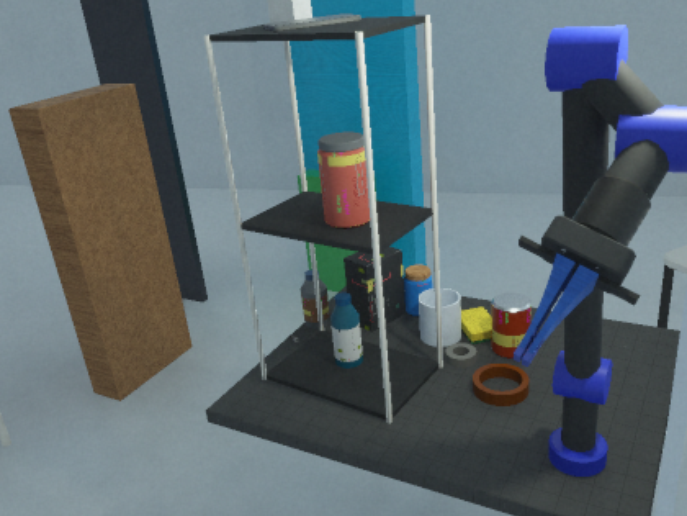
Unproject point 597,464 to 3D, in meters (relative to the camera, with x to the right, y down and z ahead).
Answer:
(0.375, 0.304, 0.974)

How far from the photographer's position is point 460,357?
4.166 feet

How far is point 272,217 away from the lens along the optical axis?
3.904 ft

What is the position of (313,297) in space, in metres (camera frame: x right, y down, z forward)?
(-0.065, 0.084, 1.432)

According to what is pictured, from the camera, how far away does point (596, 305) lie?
85.2cm

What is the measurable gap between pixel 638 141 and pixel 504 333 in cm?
66.3

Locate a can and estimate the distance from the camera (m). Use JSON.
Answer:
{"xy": [509, 321], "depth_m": 1.247}

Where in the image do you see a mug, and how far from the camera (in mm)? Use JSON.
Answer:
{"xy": [449, 316], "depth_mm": 1322}

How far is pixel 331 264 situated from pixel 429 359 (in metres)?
1.633

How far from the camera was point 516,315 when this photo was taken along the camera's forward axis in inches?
48.81

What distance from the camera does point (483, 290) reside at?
2.834 meters

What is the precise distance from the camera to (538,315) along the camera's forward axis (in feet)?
2.015

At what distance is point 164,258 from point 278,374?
127.6 centimetres

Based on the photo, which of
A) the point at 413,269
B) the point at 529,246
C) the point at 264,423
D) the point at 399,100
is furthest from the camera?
the point at 399,100

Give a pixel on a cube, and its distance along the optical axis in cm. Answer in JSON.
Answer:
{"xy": [288, 5], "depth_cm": 106.7}

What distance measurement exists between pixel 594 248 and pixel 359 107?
2.208 metres

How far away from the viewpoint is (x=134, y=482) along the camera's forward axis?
1.954 metres

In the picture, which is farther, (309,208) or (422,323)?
(422,323)

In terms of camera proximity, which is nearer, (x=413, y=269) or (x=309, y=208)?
(x=309, y=208)

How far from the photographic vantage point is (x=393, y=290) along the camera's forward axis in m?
1.437
